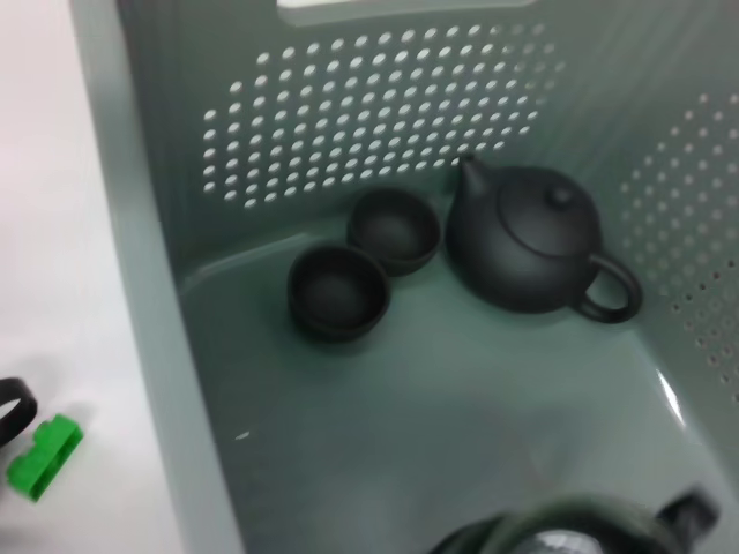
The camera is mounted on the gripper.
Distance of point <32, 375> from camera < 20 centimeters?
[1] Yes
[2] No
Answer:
2
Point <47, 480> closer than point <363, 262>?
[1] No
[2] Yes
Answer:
2
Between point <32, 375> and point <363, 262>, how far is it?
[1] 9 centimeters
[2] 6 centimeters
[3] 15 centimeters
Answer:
3
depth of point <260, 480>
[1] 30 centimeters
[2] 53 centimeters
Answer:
1
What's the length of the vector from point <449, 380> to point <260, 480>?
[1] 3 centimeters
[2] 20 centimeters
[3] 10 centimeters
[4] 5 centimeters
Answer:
3
